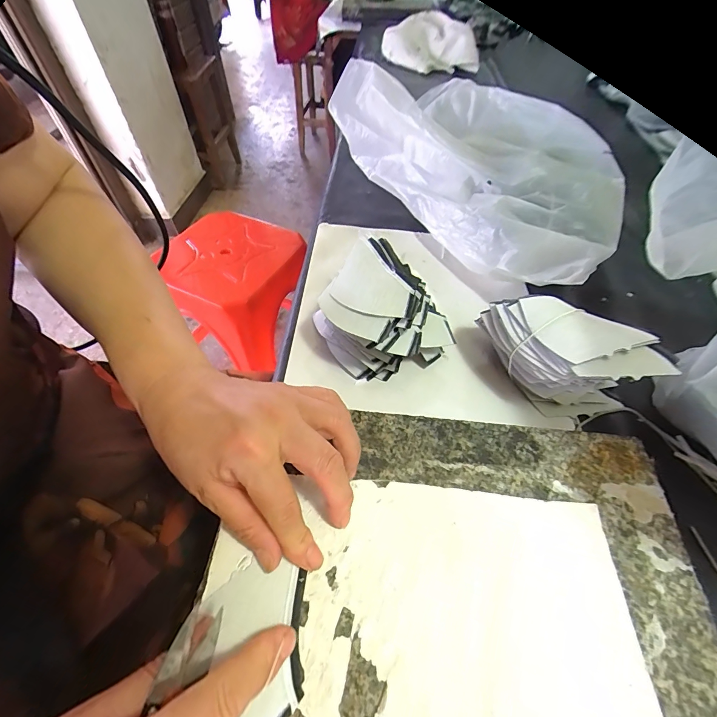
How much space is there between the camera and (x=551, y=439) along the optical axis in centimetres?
27.4

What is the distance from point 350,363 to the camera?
343mm

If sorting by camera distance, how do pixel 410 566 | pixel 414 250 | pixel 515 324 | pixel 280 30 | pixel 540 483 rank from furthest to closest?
pixel 280 30 → pixel 414 250 → pixel 515 324 → pixel 540 483 → pixel 410 566

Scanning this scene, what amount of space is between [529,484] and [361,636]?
0.477ft

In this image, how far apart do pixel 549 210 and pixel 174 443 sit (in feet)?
1.33

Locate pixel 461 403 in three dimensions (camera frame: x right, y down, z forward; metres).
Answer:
(0.097, 0.042, 0.339)

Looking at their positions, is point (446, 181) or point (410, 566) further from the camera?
point (446, 181)

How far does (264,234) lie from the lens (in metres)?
0.91

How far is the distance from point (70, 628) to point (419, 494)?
0.27m

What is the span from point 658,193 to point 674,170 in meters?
0.02

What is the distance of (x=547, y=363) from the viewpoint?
276 mm

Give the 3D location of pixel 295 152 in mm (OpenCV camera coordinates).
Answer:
(-407, -1335, 2340)

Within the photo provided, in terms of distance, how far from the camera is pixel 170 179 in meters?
1.64

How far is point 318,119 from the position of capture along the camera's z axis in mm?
2217

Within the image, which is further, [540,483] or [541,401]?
[541,401]

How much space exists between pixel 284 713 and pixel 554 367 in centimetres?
26.9

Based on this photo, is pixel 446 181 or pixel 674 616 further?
pixel 446 181

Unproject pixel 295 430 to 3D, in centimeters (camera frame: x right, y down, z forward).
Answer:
(-3.8, 4.3, 21.5)

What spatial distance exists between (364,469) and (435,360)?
14.1 cm

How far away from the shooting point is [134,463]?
0.32m

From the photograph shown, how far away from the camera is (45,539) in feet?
0.83

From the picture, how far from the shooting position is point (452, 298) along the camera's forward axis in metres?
0.42

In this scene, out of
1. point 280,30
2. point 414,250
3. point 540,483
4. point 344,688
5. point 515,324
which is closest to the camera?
point 344,688
